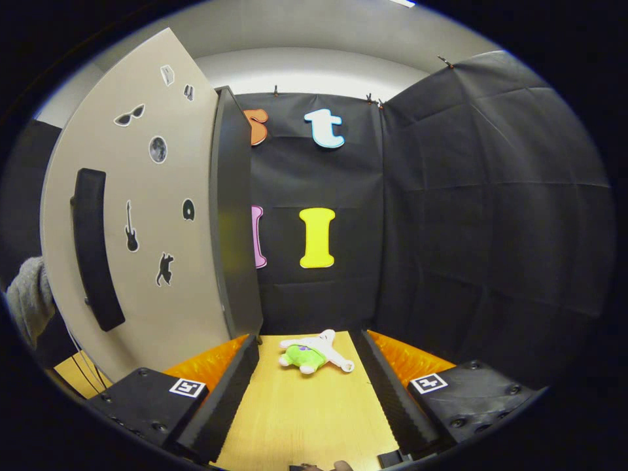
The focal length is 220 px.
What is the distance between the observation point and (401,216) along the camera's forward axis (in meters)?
0.80

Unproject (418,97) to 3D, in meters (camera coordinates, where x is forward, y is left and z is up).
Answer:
(0.602, -0.433, 0.640)

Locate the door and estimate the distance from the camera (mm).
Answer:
(147,229), 180 mm

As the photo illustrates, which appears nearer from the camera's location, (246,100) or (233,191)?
(233,191)

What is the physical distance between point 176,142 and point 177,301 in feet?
0.82

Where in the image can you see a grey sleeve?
[29, 297]

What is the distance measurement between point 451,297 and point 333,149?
2.585 feet

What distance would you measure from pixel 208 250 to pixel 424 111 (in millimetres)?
886

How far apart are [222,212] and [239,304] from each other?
232mm

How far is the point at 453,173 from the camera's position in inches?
21.34

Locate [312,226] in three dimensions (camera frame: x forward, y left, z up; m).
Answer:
(0.836, 0.006, 0.040)

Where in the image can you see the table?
(304, 418)

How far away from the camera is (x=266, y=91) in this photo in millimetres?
773

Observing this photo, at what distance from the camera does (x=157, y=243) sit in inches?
7.81

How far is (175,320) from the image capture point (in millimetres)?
209

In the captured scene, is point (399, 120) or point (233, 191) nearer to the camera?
point (233, 191)

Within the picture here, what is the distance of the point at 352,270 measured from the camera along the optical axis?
0.88 m

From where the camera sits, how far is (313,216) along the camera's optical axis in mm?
834

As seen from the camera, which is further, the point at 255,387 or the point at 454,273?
the point at 454,273

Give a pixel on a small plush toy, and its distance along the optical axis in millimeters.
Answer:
(314, 353), 487 millimeters

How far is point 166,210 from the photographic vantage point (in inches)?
8.60
